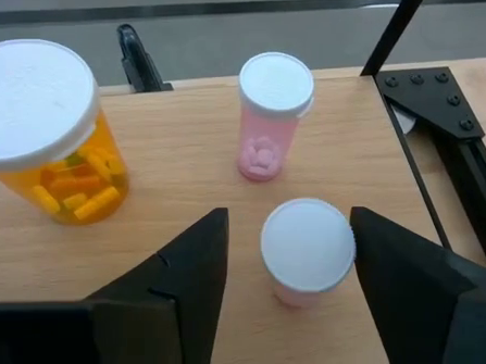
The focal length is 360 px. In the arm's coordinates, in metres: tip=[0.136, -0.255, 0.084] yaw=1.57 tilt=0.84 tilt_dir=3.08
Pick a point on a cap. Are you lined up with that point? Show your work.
Cap: at (11, 109)
Spot straight below the gripper: (298, 227)
Error right in the picture ~ -0.086 m
Error up in the picture ~ 0.027 m
Picture right, in the arm's axes = (cos(yaw), sin(yaw)) = (cos(1.57), sin(1.57)) = (0.001, 1.000)
Picture up, in the arm's axes = (-sin(yaw), cos(yaw)) = (-1.000, 0.001)
Move = error right * picture right + error up * picture up = -0.086 * (0.001, 1.000) + 0.027 * (-1.000, 0.001) = (-0.027, -0.086) m
Goal = tip + move = (0.136, -0.255) + (-0.027, -0.086) = (0.109, -0.341) m
Length of the move = sqrt((-0.027)**2 + (-0.086)**2) = 0.090 m
Lined up (within 0.02 m)? 0.090 >= 0.02, so no
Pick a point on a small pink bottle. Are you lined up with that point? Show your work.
Small pink bottle: at (277, 82)
Spot straight below the gripper: (298, 227)
Error right in the picture ~ -0.007 m
Error up in the picture ~ 0.049 m
Picture right, in the arm's axes = (cos(yaw), sin(yaw)) = (cos(1.57), sin(1.57)) = (0.001, 1.000)
Picture up, in the arm's axes = (-sin(yaw), cos(yaw)) = (-1.000, 0.001)
Move = error right * picture right + error up * picture up = -0.007 * (0.001, 1.000) + 0.049 * (-1.000, 0.001) = (-0.049, -0.007) m
Goal = tip + move = (0.136, -0.255) + (-0.049, -0.007) = (0.087, -0.262) m
Length of the move = sqrt((-0.049)**2 + (-0.007)**2) = 0.049 m
Lined up (within 0.02 m)? 0.049 >= 0.02, so no
